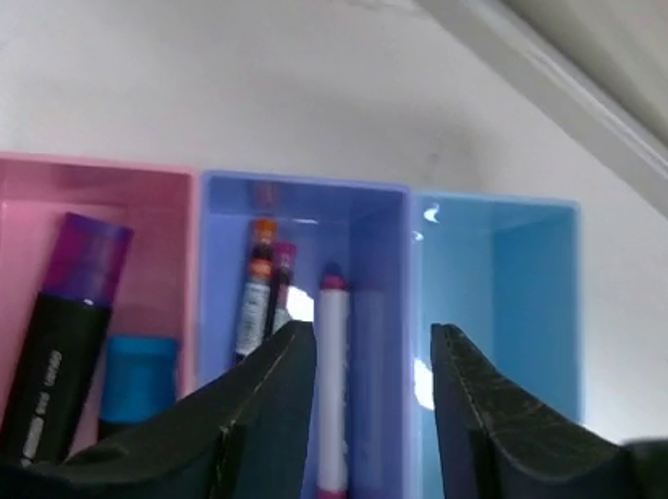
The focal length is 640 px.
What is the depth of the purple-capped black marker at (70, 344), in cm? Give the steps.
True size ≈ 2.7 cm
Edges: (27, 332), (100, 353)
Apparent size = √((100 - 27)² + (353 - 332)²) = 76 px
Distance = focal length · true size / apparent size = 640 · 2.7 / 76 = 22.7 cm
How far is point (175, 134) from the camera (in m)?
0.274
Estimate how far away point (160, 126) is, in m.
0.272
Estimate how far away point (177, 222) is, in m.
0.265
